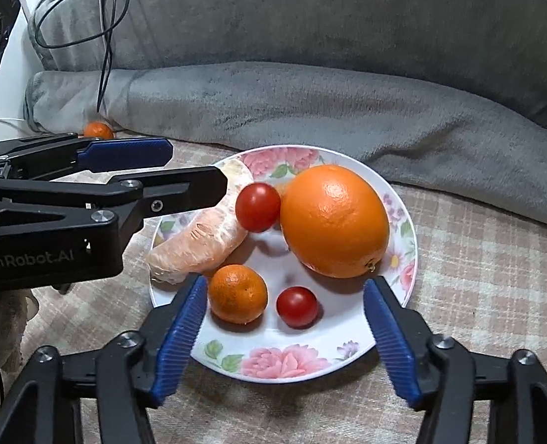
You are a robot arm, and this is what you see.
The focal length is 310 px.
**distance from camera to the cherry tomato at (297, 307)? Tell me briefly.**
About 17.5 cm.

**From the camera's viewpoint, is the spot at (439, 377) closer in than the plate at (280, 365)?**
Yes.

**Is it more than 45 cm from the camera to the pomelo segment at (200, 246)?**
No.

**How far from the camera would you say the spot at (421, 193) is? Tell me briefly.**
The depth is 24.3 cm.

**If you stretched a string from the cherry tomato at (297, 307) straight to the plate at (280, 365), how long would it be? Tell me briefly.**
Just about 3.7 cm.

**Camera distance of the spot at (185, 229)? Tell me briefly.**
The depth is 20.6 cm.

